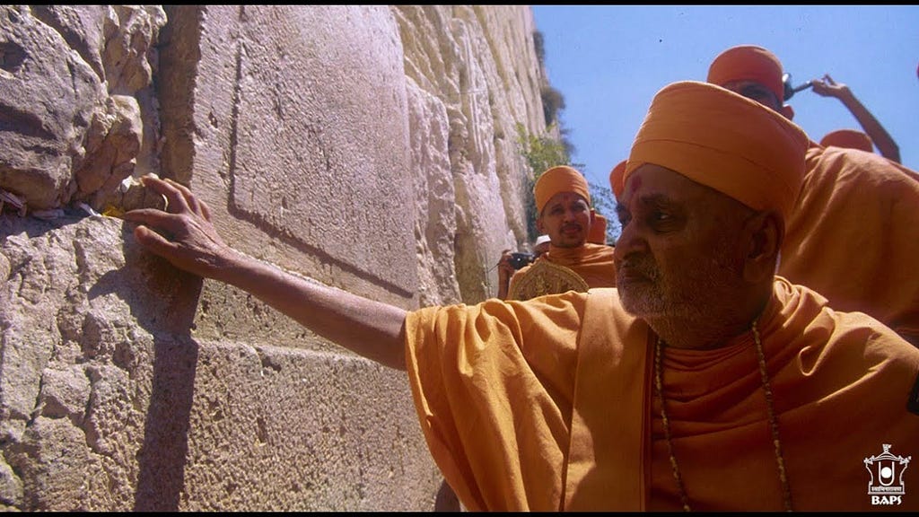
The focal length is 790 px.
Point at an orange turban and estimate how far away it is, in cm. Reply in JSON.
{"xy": [722, 144], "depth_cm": 116.2}
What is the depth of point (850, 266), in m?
1.493
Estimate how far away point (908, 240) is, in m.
1.447
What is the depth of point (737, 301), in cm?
115.4
